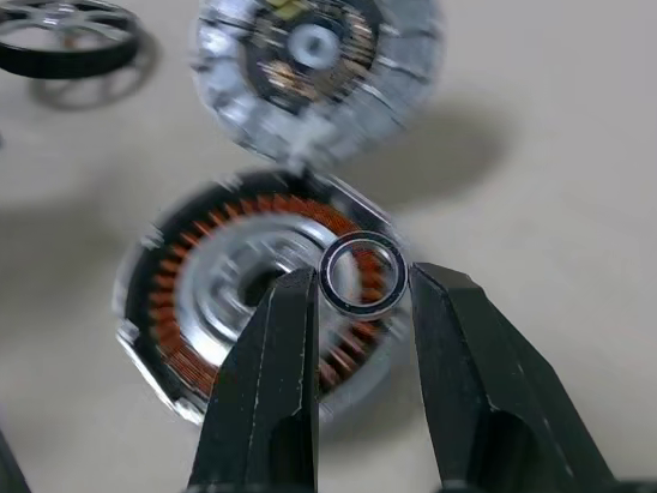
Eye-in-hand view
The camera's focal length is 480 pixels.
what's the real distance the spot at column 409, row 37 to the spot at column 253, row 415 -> 14.3cm
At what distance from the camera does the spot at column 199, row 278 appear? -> 15.6cm
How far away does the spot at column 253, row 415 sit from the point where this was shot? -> 6.2cm
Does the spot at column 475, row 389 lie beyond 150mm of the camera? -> no
